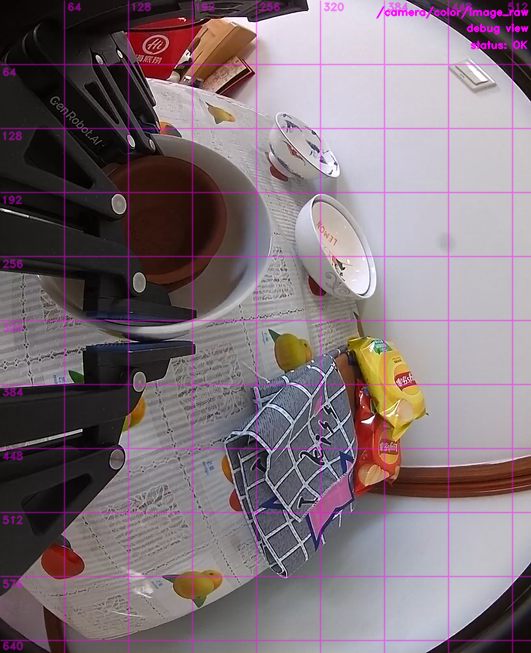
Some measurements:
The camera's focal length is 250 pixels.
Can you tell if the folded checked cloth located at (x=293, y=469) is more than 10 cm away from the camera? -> Yes
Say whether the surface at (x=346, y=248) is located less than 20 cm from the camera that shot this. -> No
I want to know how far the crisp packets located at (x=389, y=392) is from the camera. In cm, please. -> 34.4 cm
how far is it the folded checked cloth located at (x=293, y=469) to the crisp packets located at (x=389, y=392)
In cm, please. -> 19.5 cm
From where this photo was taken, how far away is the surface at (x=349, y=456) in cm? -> 30.2 cm
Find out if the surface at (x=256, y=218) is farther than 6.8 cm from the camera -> Yes
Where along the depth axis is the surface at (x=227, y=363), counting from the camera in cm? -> 28.0 cm
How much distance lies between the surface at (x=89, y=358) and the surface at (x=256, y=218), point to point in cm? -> 11.1 cm
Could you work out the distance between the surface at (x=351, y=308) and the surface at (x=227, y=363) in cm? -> 31.3 cm
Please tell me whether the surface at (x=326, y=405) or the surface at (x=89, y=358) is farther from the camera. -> The surface at (x=326, y=405)
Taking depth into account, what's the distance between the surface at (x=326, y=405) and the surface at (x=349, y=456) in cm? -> 8.7 cm
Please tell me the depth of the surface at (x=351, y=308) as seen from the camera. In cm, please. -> 47.8 cm
